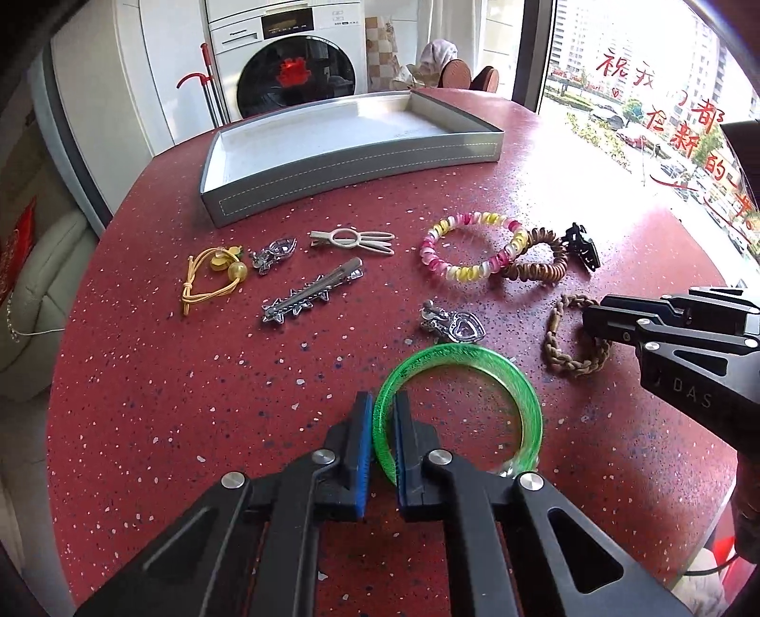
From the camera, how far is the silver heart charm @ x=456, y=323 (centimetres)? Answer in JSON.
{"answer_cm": 14.5}
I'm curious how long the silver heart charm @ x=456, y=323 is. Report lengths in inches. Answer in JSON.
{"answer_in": 1.3}
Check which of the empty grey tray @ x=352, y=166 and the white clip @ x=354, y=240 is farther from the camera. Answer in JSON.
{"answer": "empty grey tray"}
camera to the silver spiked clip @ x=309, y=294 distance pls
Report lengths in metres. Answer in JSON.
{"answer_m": 0.157}
